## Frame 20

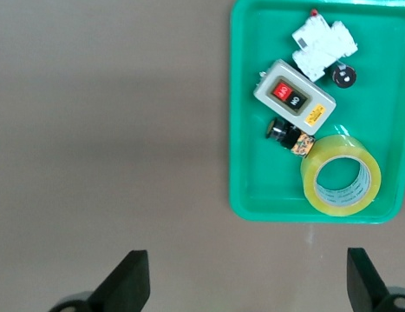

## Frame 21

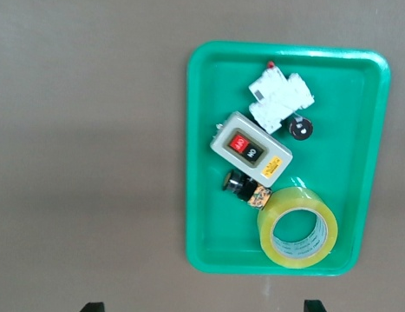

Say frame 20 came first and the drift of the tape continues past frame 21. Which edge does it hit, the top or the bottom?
The bottom.
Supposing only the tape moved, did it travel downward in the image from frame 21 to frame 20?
No.
